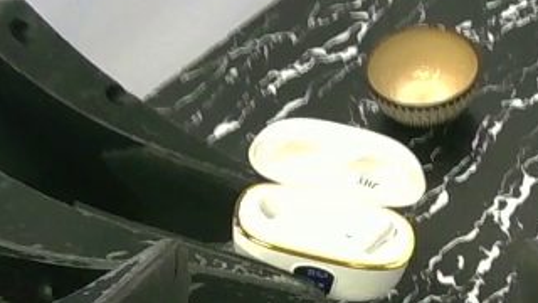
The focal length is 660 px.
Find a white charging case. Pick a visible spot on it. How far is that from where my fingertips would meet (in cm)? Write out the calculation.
Where the fingertips would meet: at (346, 254), depth: about 14.9 cm
White charging case: at (323, 224), depth: about 18.9 cm
Ahead = object depth - fingertip depth = 18.9 - 14.9 = 4.0 cm
Right of the fingertips: about -0.7 cm
Down from the fingertips: about -0.3 cm
Total distance = sqrt(ahead^2 + right^2 + down^2) = sqrt(4.0^2 + (-0.7)^2 + (-0.3)^2) = 4.1 cm
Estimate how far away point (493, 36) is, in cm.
72.1
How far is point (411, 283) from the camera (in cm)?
55.0
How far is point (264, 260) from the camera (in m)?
0.194
